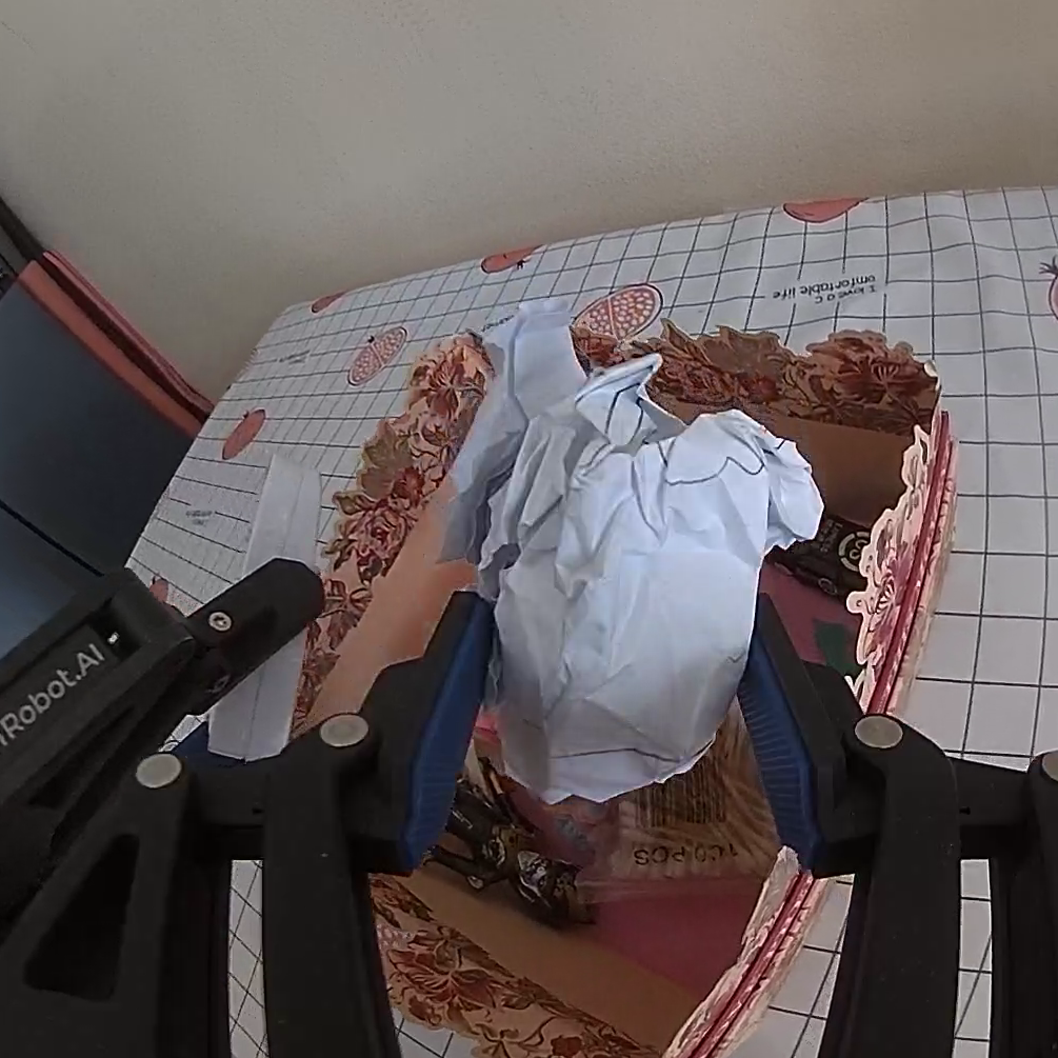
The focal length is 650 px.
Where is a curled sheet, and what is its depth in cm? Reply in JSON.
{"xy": [635, 523], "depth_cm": 9.6}
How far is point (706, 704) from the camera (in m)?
0.098
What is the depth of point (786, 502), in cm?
11.6
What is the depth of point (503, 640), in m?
0.101
